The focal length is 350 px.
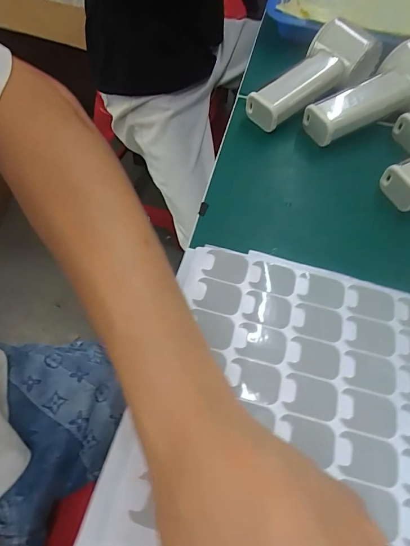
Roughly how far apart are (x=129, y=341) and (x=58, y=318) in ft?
3.183

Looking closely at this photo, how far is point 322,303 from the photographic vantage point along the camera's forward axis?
0.257 meters

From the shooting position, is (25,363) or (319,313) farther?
(25,363)

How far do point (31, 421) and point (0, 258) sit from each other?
2.738ft

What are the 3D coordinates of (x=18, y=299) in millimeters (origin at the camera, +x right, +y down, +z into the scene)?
(-565, 79, 1058)

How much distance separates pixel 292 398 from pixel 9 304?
41.84 inches

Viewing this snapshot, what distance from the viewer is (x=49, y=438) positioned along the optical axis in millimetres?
380

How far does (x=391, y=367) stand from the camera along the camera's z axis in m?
0.235

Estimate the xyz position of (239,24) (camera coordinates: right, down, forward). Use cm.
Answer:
(8.6, -62.0, 87.1)

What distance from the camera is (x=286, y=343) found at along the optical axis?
24.1cm

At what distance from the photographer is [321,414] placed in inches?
8.62

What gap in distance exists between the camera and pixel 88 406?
1.308 ft

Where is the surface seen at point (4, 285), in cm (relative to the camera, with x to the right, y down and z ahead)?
(-61.0, 3.7, 106.2)

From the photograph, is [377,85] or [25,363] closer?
[377,85]

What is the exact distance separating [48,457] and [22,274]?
80.1 cm

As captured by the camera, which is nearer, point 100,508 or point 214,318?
point 100,508

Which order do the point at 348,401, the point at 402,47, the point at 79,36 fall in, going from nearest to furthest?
the point at 348,401 < the point at 402,47 < the point at 79,36

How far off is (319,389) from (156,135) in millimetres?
628

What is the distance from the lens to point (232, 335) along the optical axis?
242 mm

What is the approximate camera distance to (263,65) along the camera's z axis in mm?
539

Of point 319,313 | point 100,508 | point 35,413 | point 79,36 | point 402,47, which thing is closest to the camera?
point 100,508

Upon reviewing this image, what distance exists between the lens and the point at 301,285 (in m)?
0.264

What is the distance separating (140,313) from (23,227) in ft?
3.246
